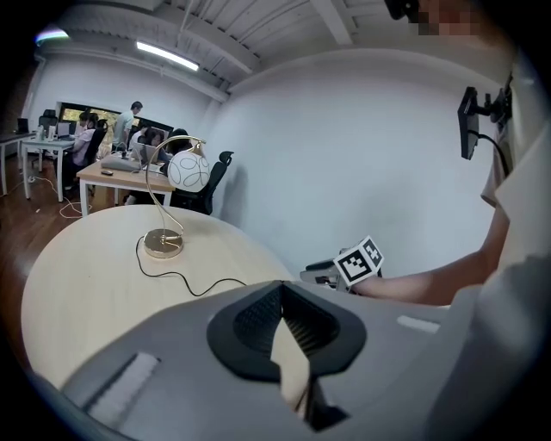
Estimate depth: pixel (184,113).
Answer:
226.8 cm
Compute the depth of pixel (368,226) in camera coordinates.
Answer:
68.6 cm
From the camera, how far is pixel (323,265)?
Answer:
33.1 cm
How far away does pixel (252,160) sit from the point where this was shot?
Answer:
141.5 cm
depth from camera for pixel (364,218)
Answer:
70.2 cm
How far is pixel (346,201) from me, looking through this camera?
Answer:
77.8 cm
